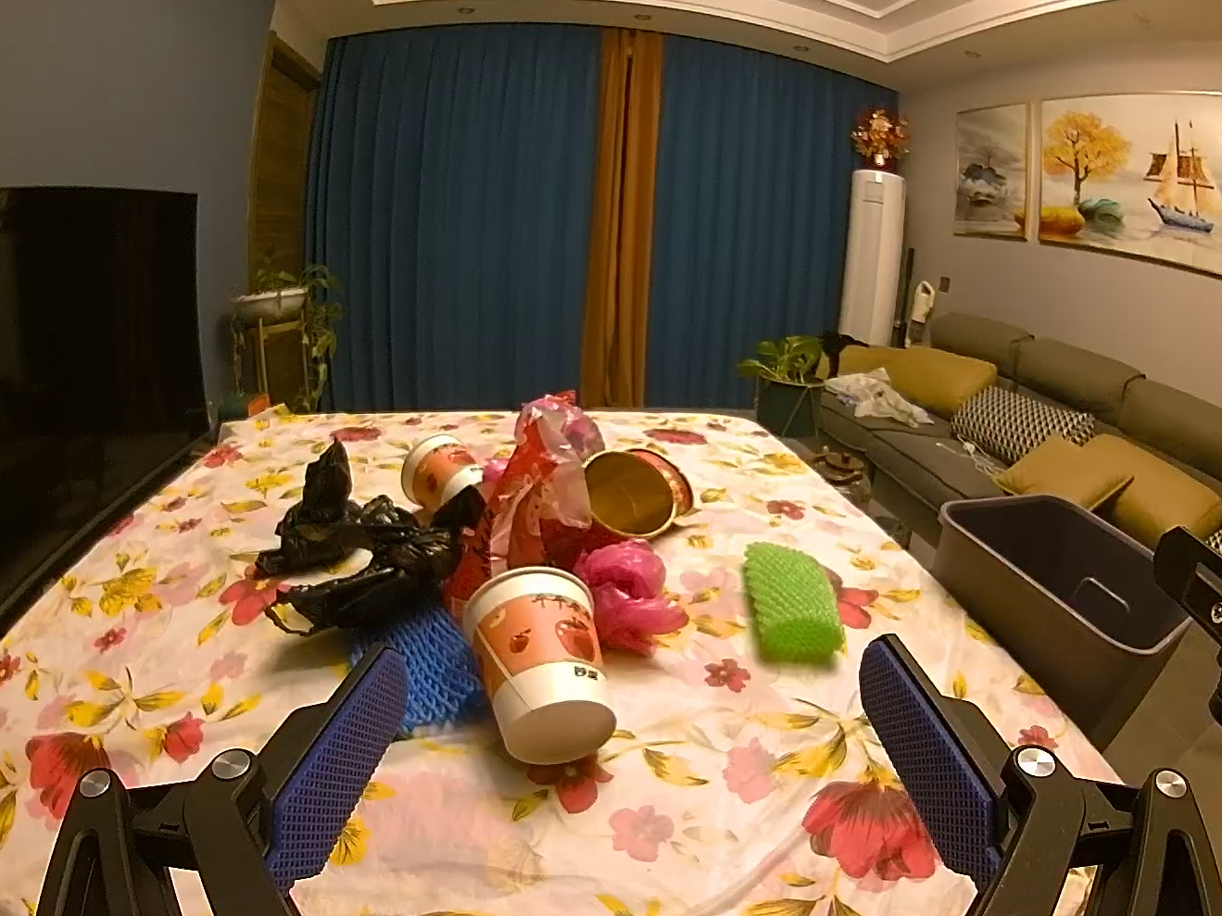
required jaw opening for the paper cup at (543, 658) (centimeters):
5.8
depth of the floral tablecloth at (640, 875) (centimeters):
19.4
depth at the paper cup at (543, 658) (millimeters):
243
